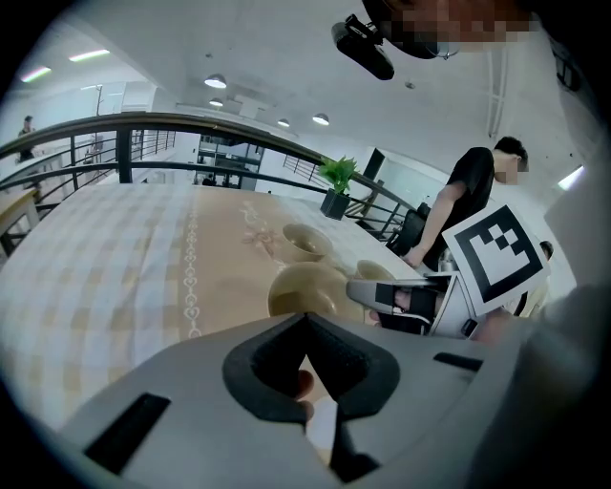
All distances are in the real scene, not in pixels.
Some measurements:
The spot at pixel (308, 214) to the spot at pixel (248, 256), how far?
About 404 mm
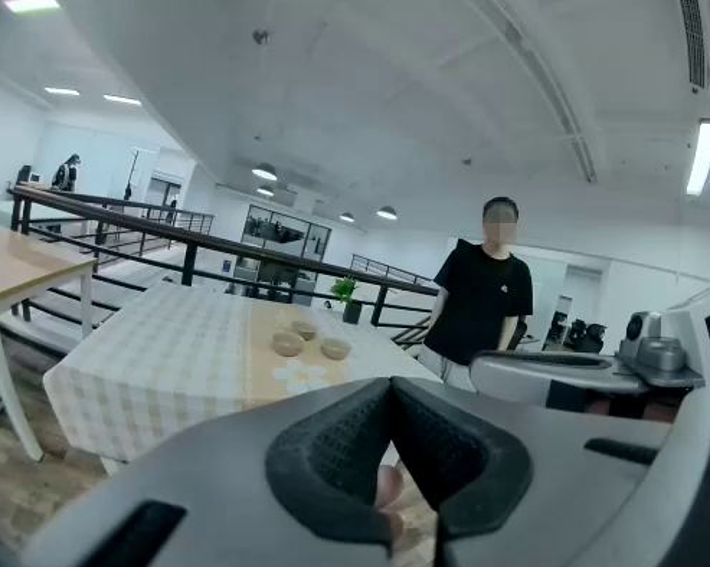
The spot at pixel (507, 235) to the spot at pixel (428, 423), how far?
About 1177 mm
